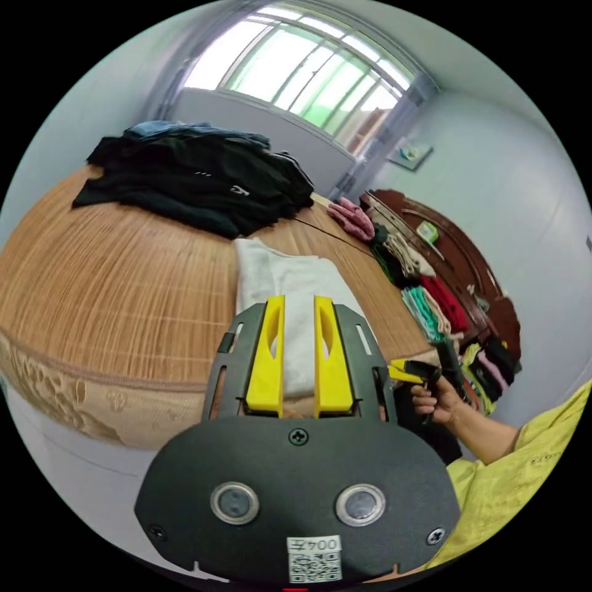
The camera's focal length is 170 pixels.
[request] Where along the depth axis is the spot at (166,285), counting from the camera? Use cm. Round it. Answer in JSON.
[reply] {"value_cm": 36}
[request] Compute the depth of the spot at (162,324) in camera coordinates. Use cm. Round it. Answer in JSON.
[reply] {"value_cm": 30}
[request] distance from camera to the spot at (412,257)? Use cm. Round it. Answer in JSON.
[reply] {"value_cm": 118}
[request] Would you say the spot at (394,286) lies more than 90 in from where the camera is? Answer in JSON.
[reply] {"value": false}
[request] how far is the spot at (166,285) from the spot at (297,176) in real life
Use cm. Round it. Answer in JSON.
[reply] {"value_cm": 106}
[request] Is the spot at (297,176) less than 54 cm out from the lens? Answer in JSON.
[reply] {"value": false}
